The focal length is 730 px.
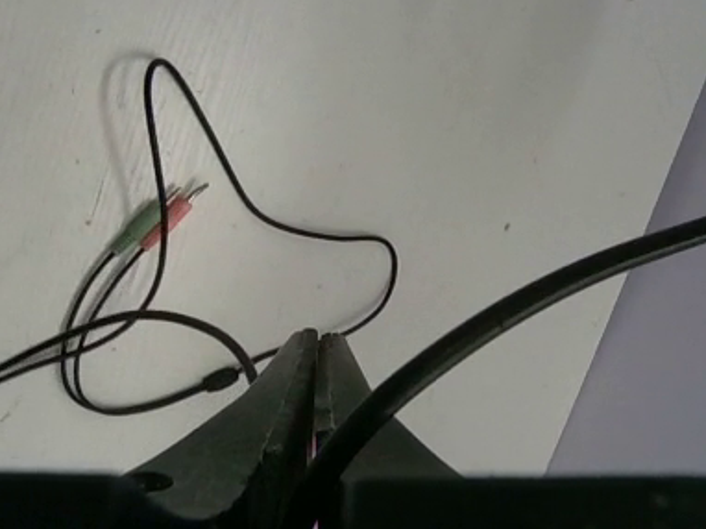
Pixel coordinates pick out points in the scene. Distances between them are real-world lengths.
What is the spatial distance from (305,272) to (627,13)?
345mm

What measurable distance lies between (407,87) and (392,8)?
0.051 meters

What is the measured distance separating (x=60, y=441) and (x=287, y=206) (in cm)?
18.0

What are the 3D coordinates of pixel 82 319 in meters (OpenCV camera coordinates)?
(-0.139, 0.028, 0.369)

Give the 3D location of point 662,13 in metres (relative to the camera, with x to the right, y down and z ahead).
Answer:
(0.261, -0.211, 0.608)

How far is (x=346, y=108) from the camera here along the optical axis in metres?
0.431

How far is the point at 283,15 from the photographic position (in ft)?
1.259

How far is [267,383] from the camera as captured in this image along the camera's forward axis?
0.360ft

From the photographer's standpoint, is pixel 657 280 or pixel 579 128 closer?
pixel 579 128

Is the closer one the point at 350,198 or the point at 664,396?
the point at 350,198

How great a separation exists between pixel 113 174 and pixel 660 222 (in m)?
0.556

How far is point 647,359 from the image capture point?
708 millimetres

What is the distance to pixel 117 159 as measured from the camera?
352mm

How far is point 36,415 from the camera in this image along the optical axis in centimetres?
37.0

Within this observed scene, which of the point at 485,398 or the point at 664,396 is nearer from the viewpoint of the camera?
the point at 485,398

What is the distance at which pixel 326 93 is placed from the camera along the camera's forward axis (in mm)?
418

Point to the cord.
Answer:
(586, 278)

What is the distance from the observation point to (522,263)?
0.600 m
